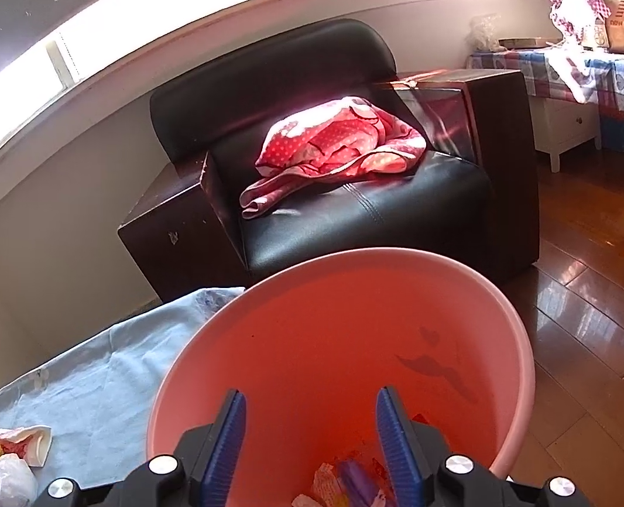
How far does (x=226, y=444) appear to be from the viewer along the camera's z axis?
3.41 inches

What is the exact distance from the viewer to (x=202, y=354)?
0.247 metres

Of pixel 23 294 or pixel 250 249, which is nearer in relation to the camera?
pixel 250 249

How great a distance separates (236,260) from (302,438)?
0.436 m

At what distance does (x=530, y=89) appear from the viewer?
1157 mm

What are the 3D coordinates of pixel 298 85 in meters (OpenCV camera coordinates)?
(-0.040, -0.535, 1.058)

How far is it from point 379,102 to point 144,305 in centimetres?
121.0

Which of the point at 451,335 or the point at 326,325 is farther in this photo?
the point at 326,325

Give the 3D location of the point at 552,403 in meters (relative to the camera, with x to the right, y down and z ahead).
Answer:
(0.483, 0.278, 0.553)

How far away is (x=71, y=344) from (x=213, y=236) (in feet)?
4.114

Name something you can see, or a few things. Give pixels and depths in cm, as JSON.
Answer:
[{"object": "armchair", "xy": [368, 211], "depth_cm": 71.8}]

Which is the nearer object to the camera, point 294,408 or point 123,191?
point 294,408

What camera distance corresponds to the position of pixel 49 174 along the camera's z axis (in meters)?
1.060

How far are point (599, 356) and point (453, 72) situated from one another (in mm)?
752

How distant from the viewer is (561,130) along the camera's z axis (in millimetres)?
1216

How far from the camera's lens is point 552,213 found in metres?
1.046

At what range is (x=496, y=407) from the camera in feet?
0.628

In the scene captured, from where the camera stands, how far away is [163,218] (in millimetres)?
602
